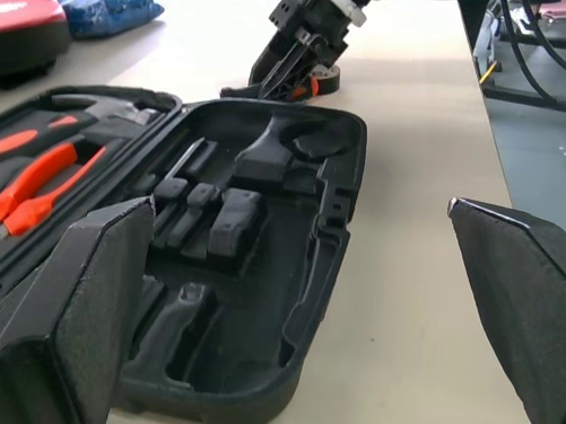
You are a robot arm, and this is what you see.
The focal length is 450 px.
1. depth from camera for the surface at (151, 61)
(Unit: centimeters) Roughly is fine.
about 52 cm
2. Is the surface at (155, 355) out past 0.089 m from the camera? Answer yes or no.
yes
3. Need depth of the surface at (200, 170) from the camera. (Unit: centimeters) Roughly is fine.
about 29 cm
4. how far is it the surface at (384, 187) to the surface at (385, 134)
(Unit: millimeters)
about 72 mm
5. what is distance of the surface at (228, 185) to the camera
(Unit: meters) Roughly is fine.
about 0.28 m
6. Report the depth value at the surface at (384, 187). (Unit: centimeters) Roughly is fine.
about 30 cm
